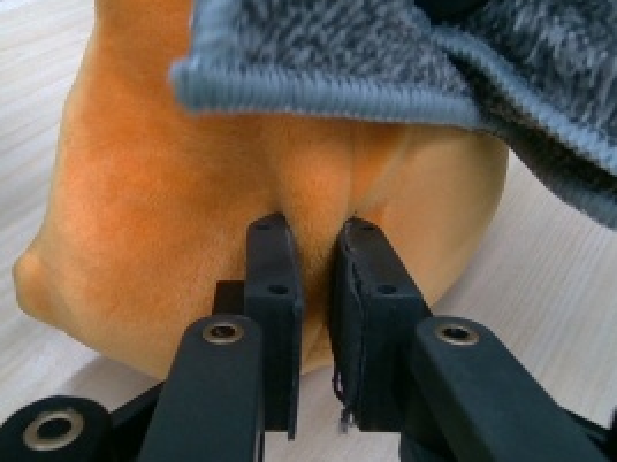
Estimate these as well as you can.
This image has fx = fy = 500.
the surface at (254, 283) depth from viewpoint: 0.081m.
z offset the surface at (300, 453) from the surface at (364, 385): 0.075m.
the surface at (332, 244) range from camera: 0.100m.
